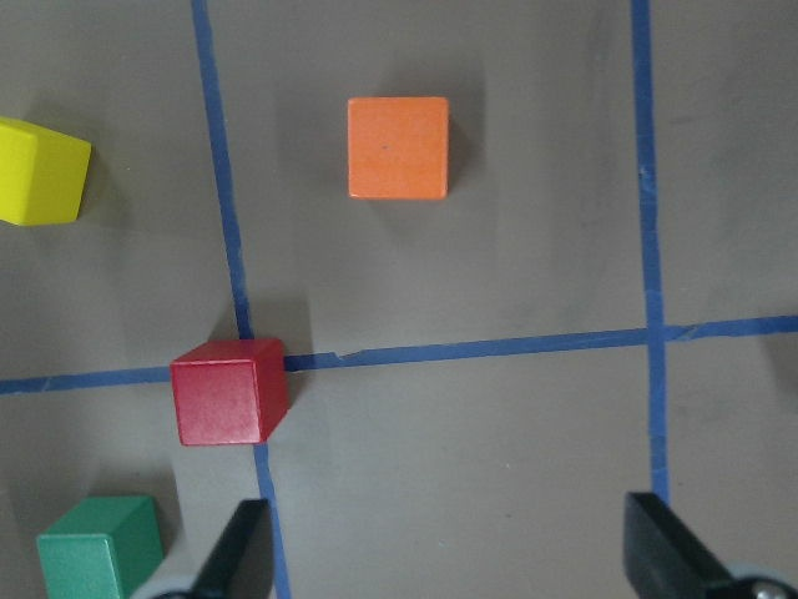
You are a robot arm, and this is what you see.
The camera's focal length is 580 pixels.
Which direction, right or left, would a robot push the green cube at pixel [97, 554] to get it to the red block at pixel [228, 383]?
Options: right | left
right
Look at the yellow cube at pixel [43, 161]: is the red block at pixel [228, 383] to its left or its right in the photo?
Options: left | right
right
The green cube at pixel [97, 554] won't move. To reach it, does the red block at pixel [228, 383] go up or down in the image?
Options: down | up
down
When the yellow cube at pixel [43, 161] is moved to the green cube at pixel [97, 554], is the motion up or down in the image?
Options: down | up
down
